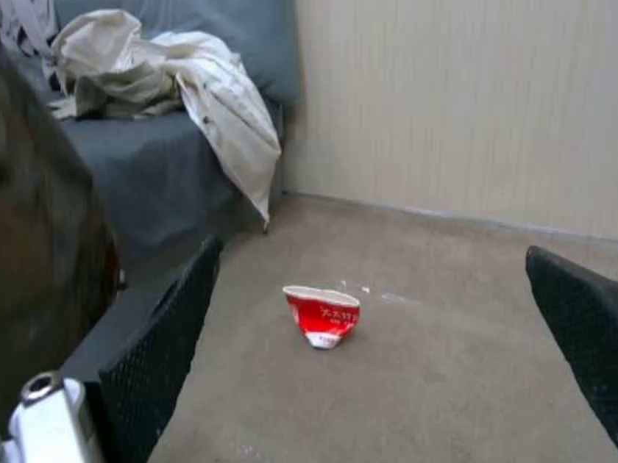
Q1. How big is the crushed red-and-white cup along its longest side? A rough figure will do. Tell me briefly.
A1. Somewhere around 13 centimetres.

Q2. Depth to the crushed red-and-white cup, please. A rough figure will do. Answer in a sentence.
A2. The camera is 70 centimetres from the crushed red-and-white cup.

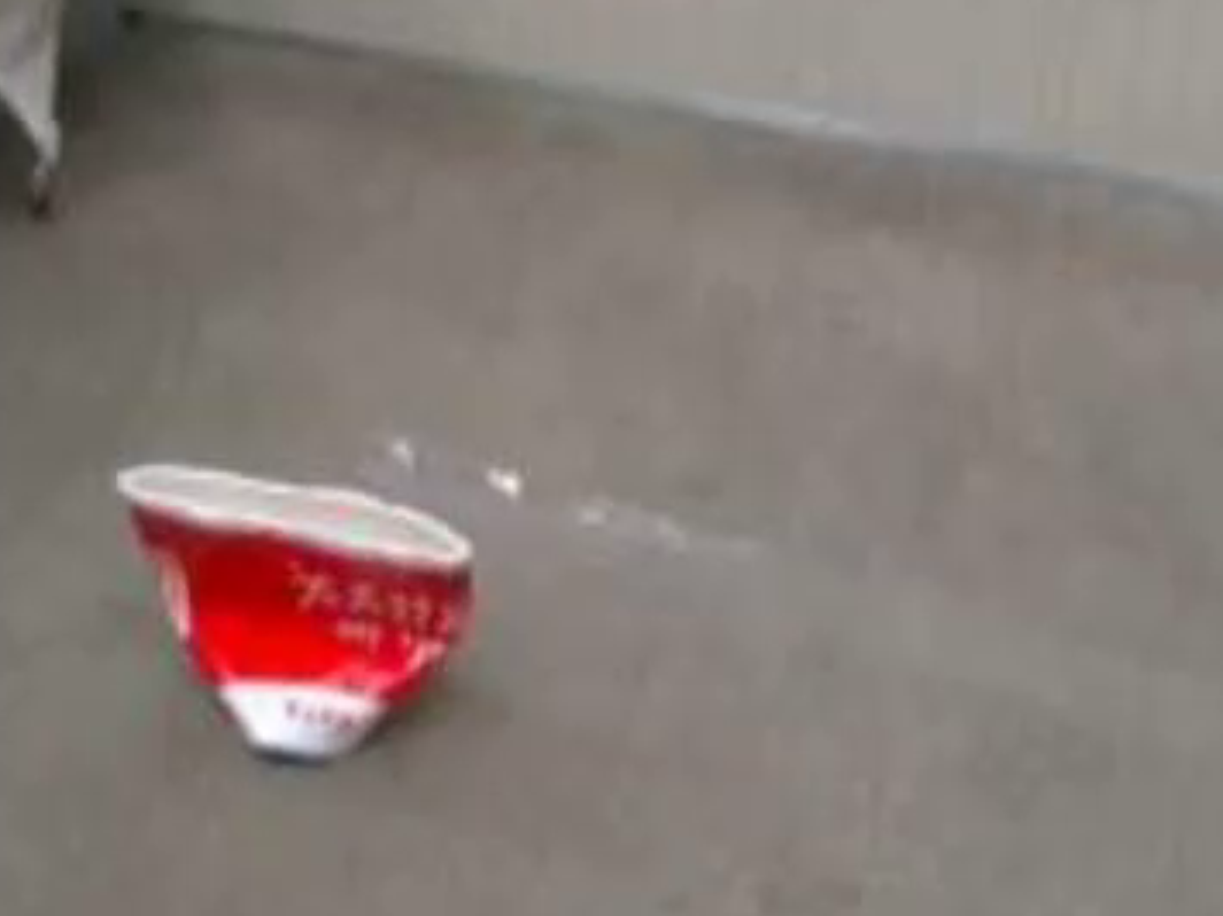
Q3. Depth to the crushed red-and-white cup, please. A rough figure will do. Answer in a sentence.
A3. The camera is 72 centimetres from the crushed red-and-white cup.

